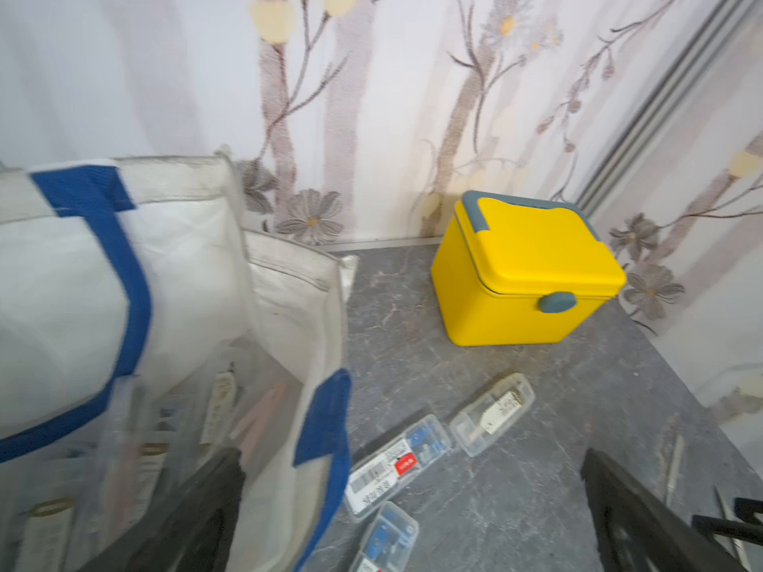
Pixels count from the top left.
[INFO] the canvas bag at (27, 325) horizontal offset from tool tip: 10.2 inches to the left.
[INFO] distance, fingertips to the yellow box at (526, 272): 12.5 inches.
[INFO] fingers to the canvas bag forward along the gripper's pointing direction: 4.9 inches.
